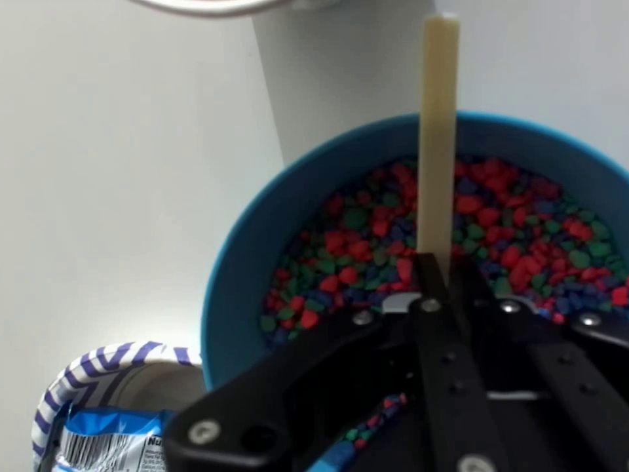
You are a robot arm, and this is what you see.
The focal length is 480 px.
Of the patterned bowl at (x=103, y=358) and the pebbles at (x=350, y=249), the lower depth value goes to the pebbles.
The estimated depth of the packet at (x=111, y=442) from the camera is 24.3 centimetres.
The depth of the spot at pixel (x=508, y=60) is 19.5 centimetres.
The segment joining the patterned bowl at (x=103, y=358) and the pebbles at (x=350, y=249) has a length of 12.5 centimetres.
